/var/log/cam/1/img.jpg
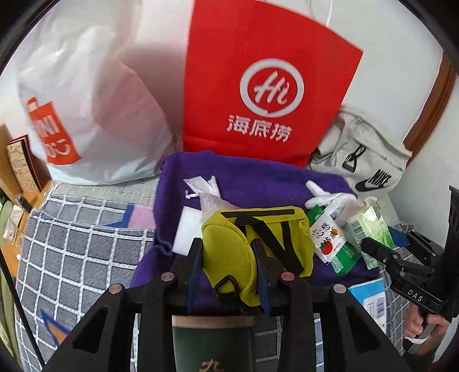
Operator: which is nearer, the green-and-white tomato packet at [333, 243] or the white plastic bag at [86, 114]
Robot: the white plastic bag
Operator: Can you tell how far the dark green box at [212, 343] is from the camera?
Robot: 10.7 cm
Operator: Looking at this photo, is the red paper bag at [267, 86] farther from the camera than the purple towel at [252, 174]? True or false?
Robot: false
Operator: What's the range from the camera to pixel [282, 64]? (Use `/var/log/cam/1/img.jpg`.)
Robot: 15.9 cm
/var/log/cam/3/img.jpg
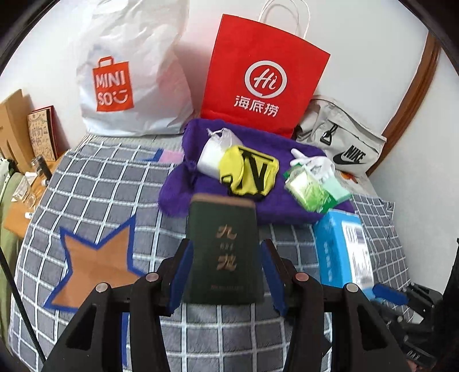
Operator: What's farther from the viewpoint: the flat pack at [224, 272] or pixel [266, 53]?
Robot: pixel [266, 53]
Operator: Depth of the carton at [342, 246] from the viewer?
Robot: 21.4 cm
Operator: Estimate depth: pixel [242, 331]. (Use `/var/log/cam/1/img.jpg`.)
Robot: 11.8 cm
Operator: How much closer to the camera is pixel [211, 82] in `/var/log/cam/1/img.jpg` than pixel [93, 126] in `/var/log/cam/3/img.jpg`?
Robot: 9.1 cm
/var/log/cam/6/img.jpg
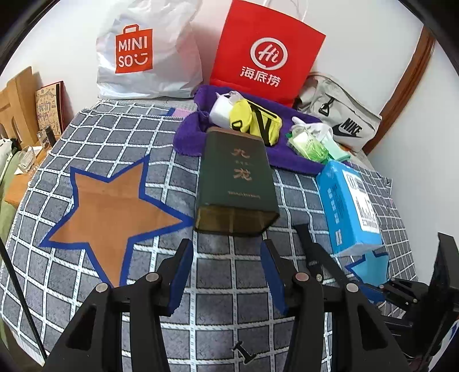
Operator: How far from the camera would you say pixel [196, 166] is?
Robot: 25.3 cm
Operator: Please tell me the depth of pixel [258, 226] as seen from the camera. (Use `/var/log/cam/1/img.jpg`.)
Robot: 12.7 cm
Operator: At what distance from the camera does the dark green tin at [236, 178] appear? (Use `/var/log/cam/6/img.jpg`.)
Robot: 17.1 cm
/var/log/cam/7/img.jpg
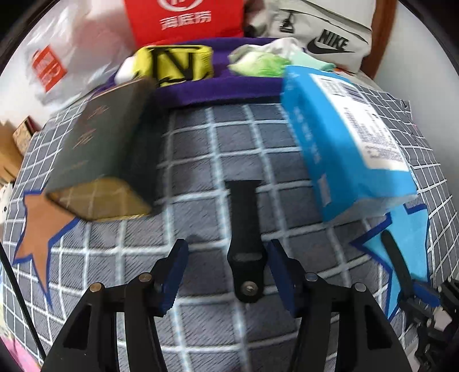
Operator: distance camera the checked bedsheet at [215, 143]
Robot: 16.0 cm
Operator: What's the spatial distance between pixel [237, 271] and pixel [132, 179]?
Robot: 9.0 cm
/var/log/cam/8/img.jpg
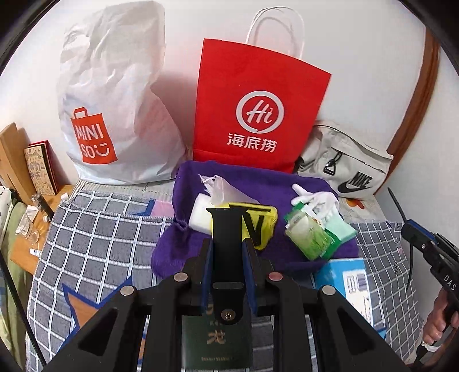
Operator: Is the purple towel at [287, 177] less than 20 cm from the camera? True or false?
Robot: false
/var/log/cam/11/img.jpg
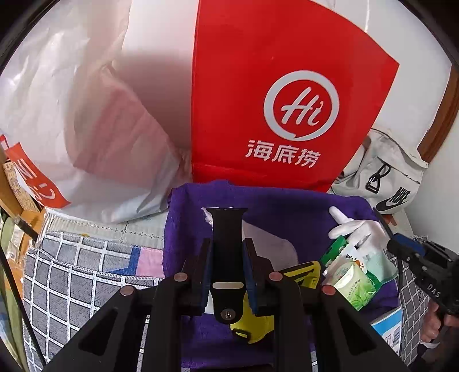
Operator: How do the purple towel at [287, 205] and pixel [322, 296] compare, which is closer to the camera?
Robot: pixel [322, 296]
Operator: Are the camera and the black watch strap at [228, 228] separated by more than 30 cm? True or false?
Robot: false
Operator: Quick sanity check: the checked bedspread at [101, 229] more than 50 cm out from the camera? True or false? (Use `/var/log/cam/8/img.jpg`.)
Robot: false
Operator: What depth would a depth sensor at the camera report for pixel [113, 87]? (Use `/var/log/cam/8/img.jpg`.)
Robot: 15.6 cm
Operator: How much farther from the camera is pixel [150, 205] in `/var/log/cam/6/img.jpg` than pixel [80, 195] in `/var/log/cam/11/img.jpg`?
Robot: 7.1 cm
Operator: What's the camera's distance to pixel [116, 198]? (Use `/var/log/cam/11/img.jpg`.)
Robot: 16.1 cm
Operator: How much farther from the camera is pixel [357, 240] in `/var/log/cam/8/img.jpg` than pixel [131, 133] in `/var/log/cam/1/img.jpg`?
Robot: 14.2 cm
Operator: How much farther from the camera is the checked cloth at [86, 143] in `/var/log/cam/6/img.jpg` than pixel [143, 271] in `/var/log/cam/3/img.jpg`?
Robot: 3.4 cm
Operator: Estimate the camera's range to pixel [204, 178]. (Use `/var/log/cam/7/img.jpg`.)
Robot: 14.4 cm
